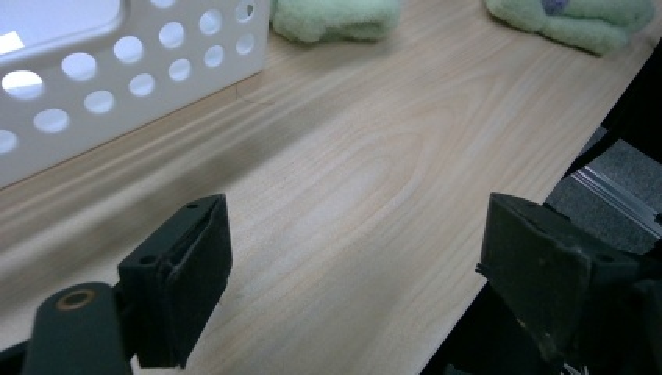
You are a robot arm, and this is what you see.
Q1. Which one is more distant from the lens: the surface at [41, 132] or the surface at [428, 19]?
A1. the surface at [428, 19]

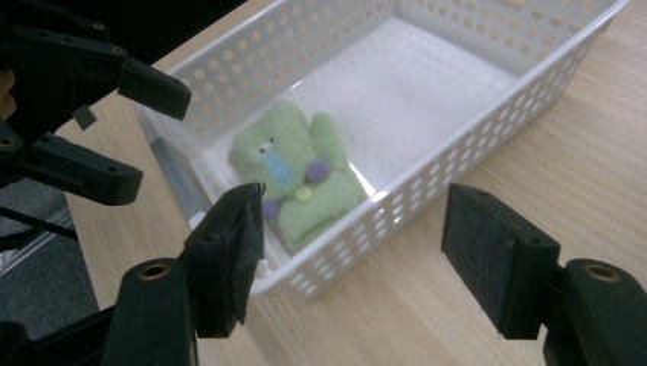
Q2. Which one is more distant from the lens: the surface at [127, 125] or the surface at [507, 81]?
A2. the surface at [127, 125]

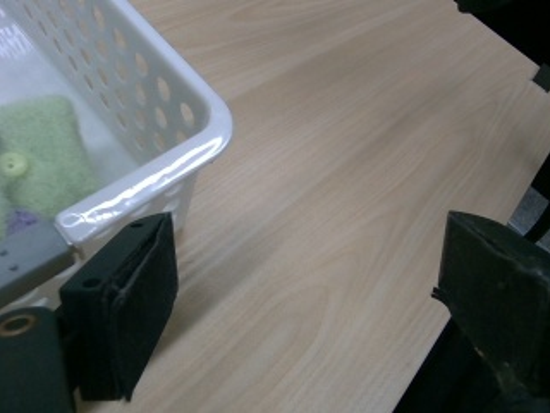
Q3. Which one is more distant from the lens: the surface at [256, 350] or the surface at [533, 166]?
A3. the surface at [533, 166]

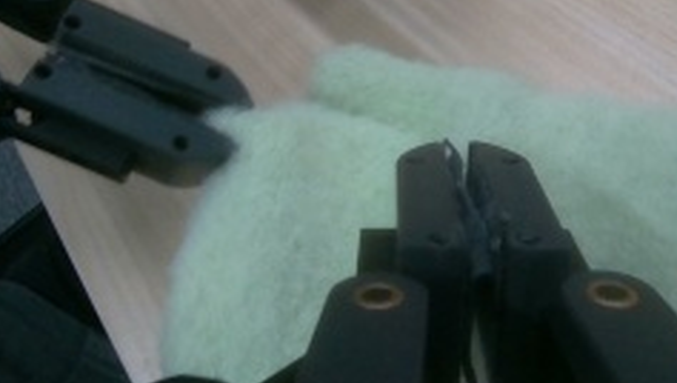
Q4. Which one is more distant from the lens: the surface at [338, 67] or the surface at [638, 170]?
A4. the surface at [338, 67]

